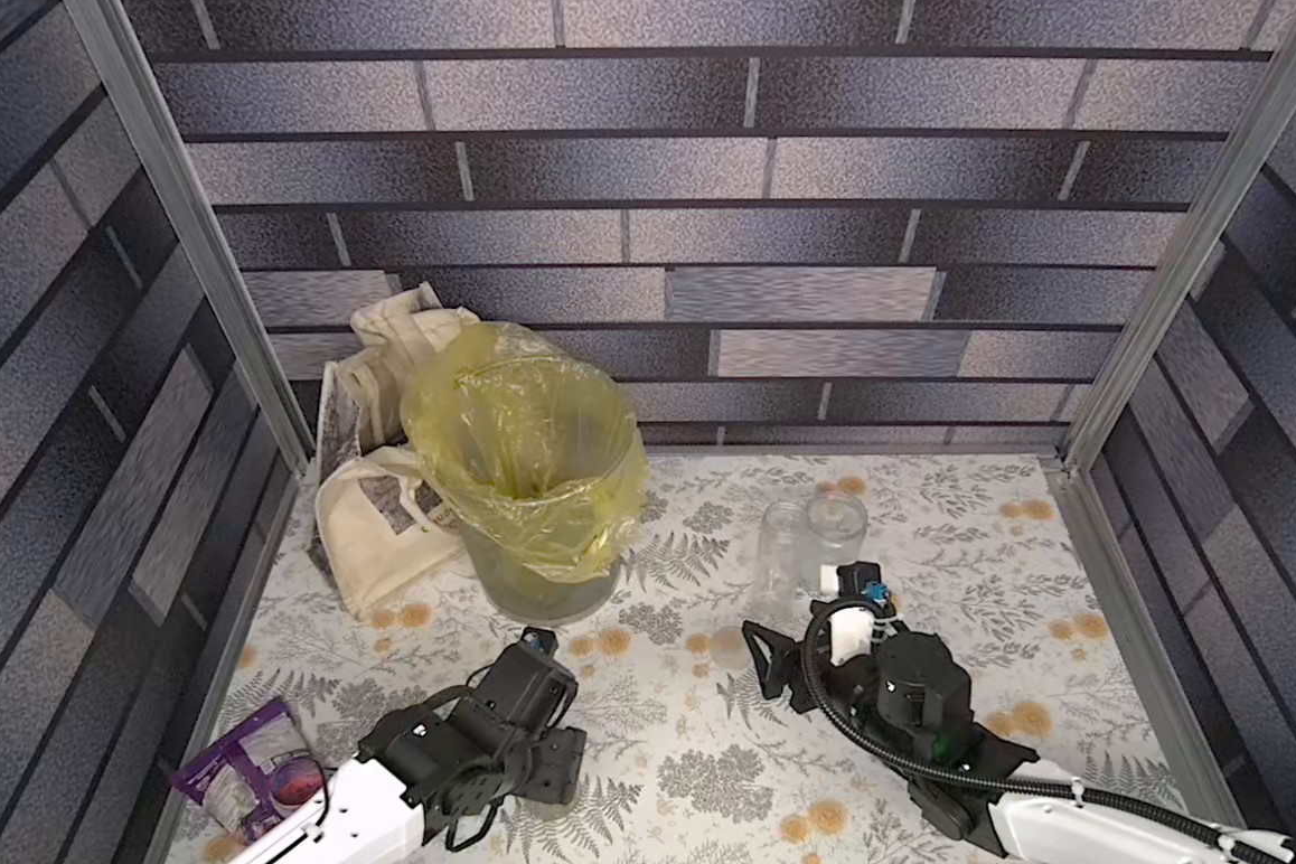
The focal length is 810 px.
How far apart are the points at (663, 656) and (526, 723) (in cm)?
40.2
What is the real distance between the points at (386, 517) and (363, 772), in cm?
53.0
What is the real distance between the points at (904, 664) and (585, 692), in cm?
45.3
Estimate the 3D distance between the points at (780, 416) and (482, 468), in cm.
48.2
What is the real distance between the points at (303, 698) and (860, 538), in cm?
69.9
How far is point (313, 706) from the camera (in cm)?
96.9
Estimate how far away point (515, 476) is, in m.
1.04
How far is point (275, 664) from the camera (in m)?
1.01
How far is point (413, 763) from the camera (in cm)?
54.4
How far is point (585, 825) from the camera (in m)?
0.88
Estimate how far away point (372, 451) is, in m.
0.99
